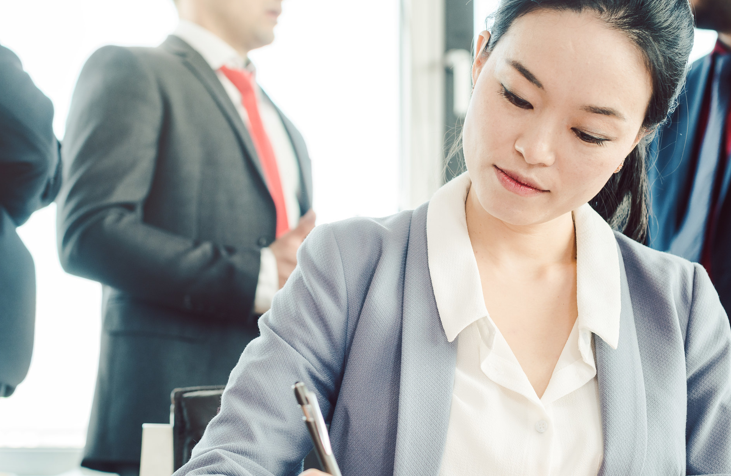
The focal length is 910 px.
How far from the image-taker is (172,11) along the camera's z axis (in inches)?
88.9

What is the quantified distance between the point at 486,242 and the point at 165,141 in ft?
3.64

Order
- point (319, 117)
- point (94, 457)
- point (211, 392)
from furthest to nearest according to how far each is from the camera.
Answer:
point (319, 117)
point (94, 457)
point (211, 392)

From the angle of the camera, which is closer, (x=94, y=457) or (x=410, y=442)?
(x=410, y=442)

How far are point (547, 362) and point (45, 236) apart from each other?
1.37 metres

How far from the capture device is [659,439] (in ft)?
3.48

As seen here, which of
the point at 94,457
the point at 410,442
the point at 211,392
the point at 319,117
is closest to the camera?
the point at 410,442

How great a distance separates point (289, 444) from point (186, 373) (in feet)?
3.71

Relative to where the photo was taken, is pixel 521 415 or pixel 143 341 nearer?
pixel 521 415

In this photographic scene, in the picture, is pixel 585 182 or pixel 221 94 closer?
pixel 585 182

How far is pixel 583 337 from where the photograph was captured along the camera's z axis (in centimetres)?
110

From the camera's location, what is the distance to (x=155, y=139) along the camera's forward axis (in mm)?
2100

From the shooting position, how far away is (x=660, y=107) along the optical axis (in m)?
1.19

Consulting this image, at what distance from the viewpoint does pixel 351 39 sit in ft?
8.35

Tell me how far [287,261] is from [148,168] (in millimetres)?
388

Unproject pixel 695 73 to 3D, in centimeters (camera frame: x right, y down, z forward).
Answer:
(88, -44, 244)

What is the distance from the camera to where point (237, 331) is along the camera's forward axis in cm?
214

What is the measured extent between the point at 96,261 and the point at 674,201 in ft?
4.69

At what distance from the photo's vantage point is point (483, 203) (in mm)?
1148

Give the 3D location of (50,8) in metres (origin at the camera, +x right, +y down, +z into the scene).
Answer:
(-0.76, -0.55, 2.17)

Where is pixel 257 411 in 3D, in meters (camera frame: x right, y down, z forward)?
(-0.12, 0.19, 0.99)

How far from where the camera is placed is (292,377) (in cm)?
103

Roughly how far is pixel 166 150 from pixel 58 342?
52 centimetres
